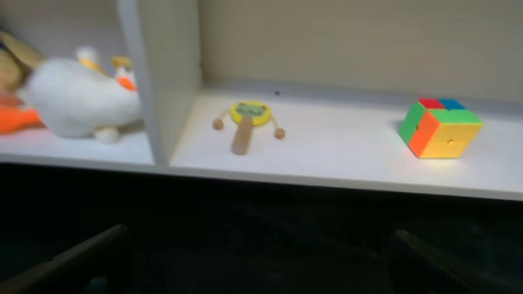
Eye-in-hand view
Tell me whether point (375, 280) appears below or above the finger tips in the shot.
In the shot, point (375, 280) is below the finger tips.
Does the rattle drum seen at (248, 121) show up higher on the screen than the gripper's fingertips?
Yes.
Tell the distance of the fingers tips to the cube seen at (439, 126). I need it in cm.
Estimated at 25.2 cm.
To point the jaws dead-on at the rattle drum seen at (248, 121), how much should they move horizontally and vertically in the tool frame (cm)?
Move the gripper 1.8 cm left and 4.6 cm down.
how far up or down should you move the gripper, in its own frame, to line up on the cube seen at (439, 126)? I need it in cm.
The up/down offset of the cube seen at (439, 126) from the tool axis, in gripper coordinates, is 3.3 cm down.
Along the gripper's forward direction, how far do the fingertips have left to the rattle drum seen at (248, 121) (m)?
0.218 m from the fingertips.
